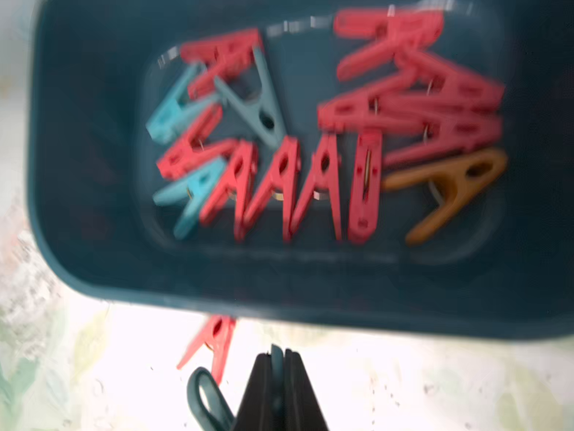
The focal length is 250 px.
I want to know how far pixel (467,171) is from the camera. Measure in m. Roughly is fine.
0.13 m
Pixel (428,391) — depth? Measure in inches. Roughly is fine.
5 in
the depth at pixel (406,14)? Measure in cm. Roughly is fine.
14 cm
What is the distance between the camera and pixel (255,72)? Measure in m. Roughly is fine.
0.16 m
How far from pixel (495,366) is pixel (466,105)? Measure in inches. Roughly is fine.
5 in
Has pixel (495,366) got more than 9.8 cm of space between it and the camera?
Yep
